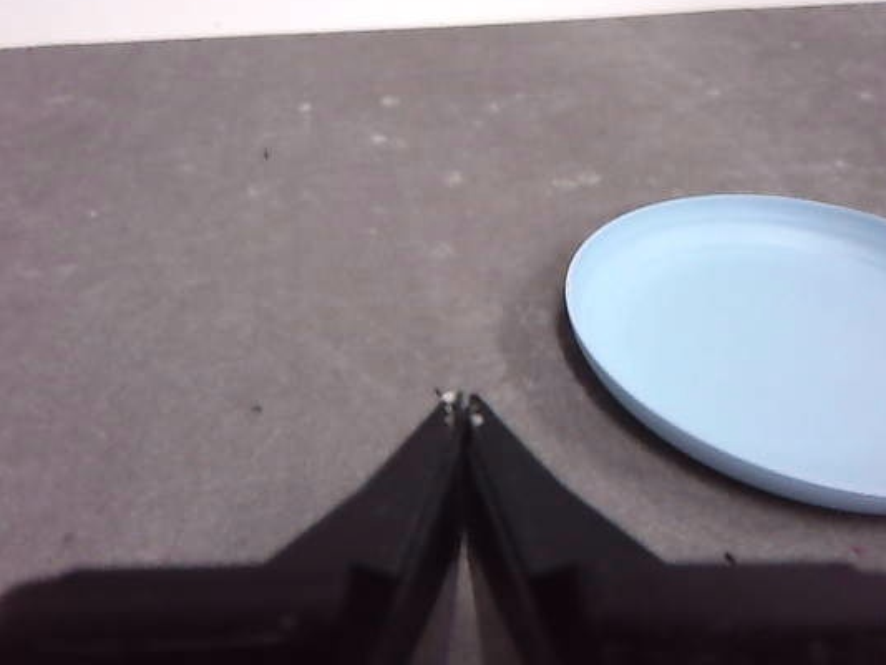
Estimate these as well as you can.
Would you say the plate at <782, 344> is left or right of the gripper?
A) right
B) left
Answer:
A
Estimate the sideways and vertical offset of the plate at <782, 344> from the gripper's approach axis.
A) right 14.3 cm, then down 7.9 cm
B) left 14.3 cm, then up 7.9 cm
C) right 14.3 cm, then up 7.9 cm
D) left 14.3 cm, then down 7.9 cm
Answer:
A
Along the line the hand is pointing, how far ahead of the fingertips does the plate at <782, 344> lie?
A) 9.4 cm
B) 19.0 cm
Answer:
B
